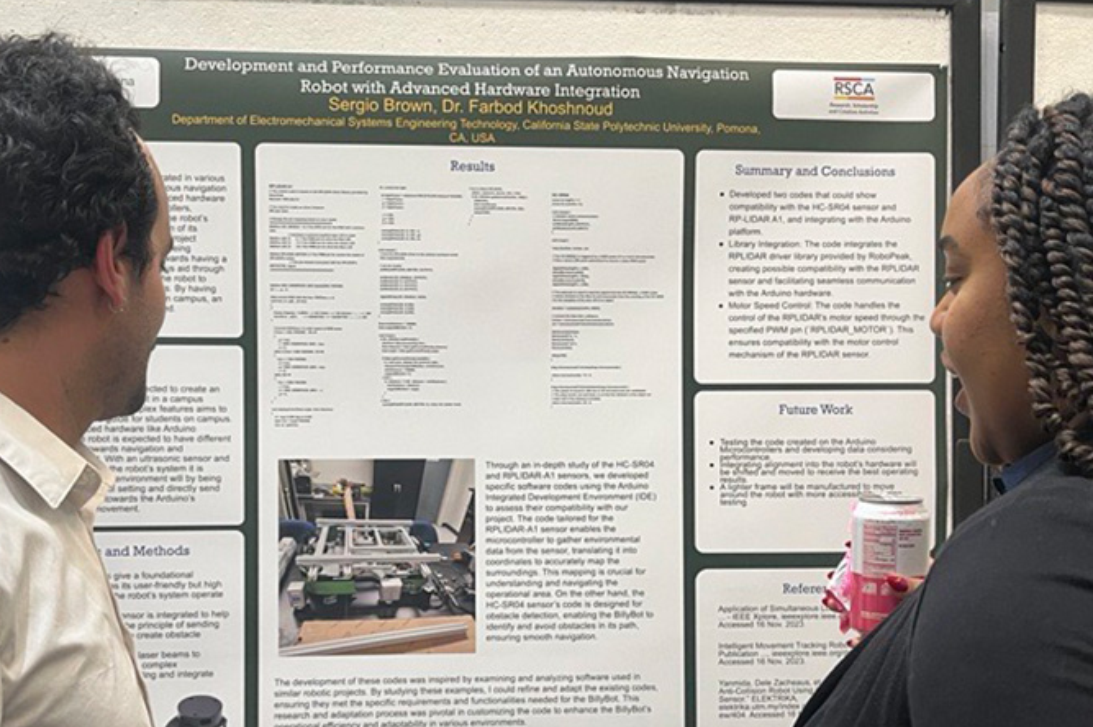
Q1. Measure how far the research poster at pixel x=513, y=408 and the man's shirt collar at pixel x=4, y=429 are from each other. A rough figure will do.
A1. 0.7 m

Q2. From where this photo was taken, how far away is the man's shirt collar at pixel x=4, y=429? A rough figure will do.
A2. 1.4 m

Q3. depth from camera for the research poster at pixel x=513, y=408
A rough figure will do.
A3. 2.0 m

